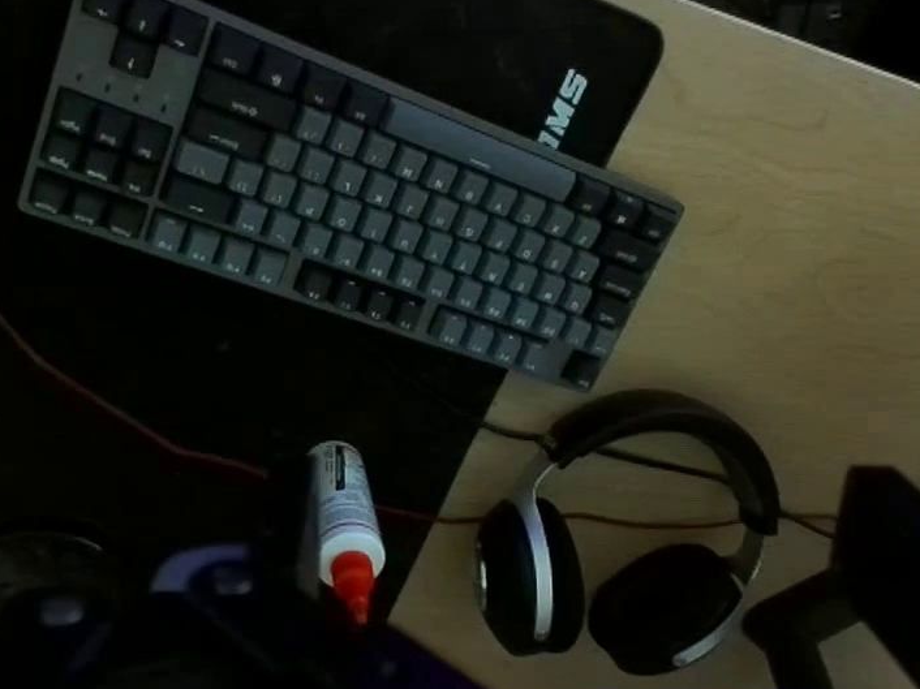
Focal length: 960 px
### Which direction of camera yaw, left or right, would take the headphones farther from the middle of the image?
left

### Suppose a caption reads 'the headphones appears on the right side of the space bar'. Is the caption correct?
yes

